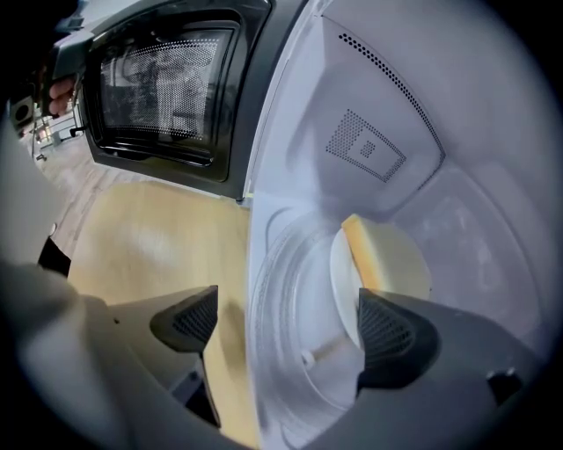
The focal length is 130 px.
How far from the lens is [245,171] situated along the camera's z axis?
0.478 feet

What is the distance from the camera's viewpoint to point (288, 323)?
0.272 ft

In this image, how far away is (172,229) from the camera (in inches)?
5.27

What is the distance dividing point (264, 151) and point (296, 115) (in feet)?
0.150

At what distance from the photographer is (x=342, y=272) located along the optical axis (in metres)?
0.106

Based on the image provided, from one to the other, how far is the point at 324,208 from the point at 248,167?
0.109 m

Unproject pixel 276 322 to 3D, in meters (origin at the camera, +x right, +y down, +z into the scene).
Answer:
(-0.005, 0.068, 0.080)

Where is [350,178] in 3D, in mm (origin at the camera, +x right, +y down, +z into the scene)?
(99, -70, 181)

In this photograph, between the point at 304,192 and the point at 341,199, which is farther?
the point at 341,199

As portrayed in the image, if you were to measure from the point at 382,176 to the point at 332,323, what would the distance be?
22.3 centimetres

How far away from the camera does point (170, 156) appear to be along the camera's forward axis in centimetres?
12.9

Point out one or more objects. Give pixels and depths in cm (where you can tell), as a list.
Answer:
- white plate [344, 279]: 10.2 cm
- glass turntable [290, 333]

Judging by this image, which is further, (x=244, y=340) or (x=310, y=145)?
(x=310, y=145)

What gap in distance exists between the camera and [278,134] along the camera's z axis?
107 millimetres

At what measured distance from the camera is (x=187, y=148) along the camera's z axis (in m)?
0.130

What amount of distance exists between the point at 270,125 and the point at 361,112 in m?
0.105

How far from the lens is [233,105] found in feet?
0.301

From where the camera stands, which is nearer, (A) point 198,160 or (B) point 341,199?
(A) point 198,160
